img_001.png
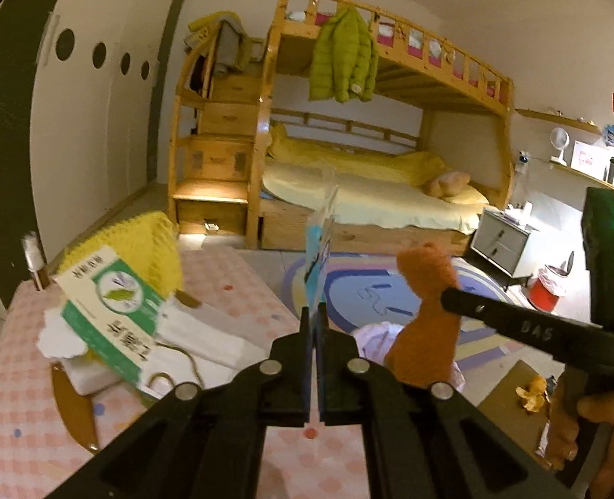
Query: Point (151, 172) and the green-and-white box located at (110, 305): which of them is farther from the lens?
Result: Point (151, 172).
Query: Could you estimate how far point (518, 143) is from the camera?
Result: Approximately 5.0 feet.
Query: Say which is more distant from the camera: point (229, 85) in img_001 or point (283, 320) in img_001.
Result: Point (229, 85) in img_001.
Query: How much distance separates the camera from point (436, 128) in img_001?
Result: Approximately 8.4 feet.
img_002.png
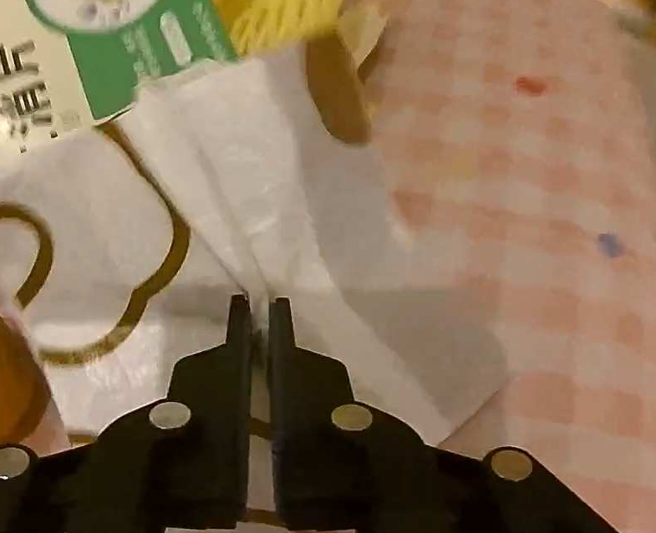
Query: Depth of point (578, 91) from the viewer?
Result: Approximately 0.7 feet.
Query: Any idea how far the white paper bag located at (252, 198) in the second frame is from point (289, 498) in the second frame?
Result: Approximately 0.2 feet.
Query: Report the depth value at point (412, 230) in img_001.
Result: Approximately 5.1 feet.
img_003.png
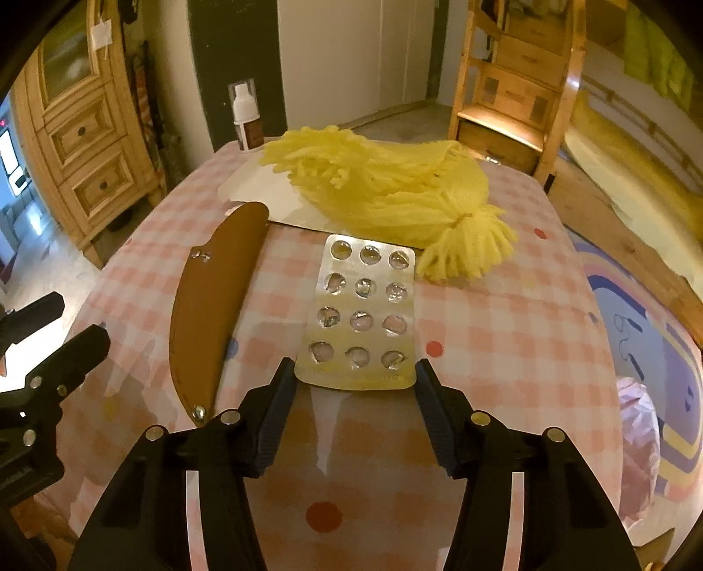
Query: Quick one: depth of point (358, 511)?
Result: Approximately 0.3 feet.
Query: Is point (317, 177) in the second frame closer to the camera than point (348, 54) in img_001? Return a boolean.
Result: True
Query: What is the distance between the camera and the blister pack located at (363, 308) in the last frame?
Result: Approximately 0.5 feet.
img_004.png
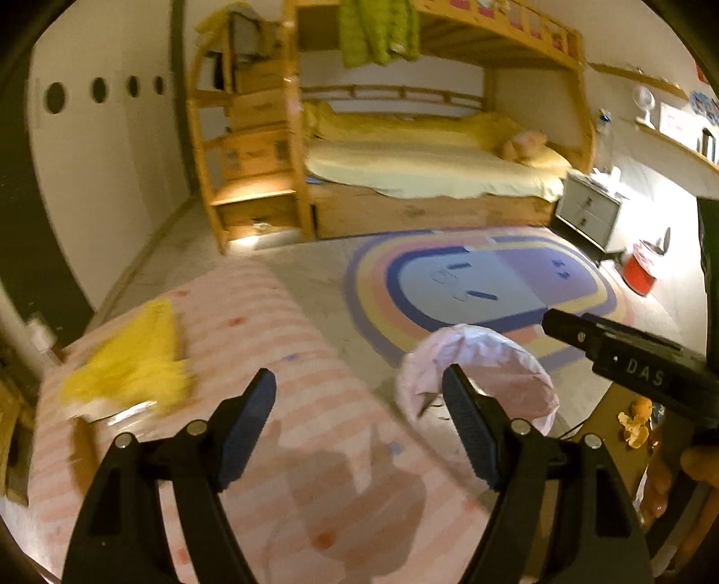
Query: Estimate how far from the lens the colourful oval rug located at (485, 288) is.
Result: Approximately 3.3 feet.
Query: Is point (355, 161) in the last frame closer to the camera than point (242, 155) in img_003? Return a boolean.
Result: False
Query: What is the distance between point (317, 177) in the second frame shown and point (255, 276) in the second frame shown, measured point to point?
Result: Approximately 0.1 feet.
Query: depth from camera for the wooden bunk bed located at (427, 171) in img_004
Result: Approximately 3.8 feet.
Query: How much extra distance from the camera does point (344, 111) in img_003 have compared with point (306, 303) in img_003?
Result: Approximately 3.6 feet.
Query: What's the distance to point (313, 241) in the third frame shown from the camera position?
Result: Approximately 0.6 feet.
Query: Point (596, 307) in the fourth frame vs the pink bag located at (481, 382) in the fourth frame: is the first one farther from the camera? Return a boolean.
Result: True
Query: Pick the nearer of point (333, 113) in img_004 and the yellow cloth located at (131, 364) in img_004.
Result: The yellow cloth located at (131, 364) in img_004.
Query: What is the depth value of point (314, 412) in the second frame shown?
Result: Approximately 0.3 feet.
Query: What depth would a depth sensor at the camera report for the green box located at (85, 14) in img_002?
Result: Approximately 0.4 feet.
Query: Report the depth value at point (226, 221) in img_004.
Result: Approximately 4.2 feet.
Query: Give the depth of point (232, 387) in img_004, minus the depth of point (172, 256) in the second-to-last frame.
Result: 0.2 feet.
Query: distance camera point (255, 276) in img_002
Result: Approximately 0.4 feet.
